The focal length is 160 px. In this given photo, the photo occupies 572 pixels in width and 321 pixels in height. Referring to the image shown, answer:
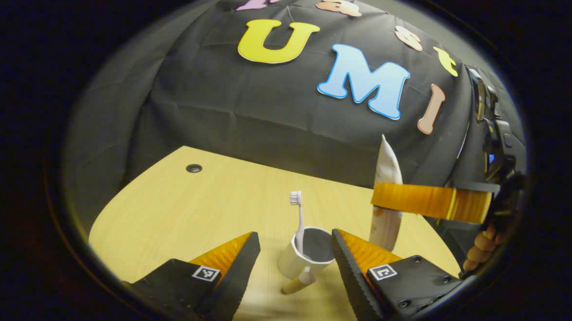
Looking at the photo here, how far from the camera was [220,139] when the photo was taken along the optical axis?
0.64m

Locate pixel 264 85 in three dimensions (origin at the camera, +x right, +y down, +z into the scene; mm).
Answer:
(-86, -339, 550)

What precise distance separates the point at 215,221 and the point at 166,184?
21.1 cm

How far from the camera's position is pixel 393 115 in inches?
22.45

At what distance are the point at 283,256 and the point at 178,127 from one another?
739 millimetres

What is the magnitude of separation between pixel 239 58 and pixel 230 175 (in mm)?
533

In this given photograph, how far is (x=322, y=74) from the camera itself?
1.713 ft

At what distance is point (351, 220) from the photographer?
0.42 meters

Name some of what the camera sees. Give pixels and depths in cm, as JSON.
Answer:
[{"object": "square black-and-white marker tag", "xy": [205, 273], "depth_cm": 5.5}, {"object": "desk", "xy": [190, 218], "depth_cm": 27.5}, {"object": "cup", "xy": [304, 262], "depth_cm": 17.4}]

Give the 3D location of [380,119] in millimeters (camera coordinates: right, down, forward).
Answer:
(425, -218, 591)

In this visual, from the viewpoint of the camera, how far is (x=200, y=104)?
56.5 cm

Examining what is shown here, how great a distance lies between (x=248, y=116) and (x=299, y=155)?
0.29 meters

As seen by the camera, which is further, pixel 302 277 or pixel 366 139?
pixel 366 139

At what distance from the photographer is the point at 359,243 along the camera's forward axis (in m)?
0.10

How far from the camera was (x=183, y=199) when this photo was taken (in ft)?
1.05

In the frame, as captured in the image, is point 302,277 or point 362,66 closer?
point 302,277

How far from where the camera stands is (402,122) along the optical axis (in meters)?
0.57

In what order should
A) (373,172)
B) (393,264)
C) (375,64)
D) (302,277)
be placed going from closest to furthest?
1. (393,264)
2. (302,277)
3. (375,64)
4. (373,172)
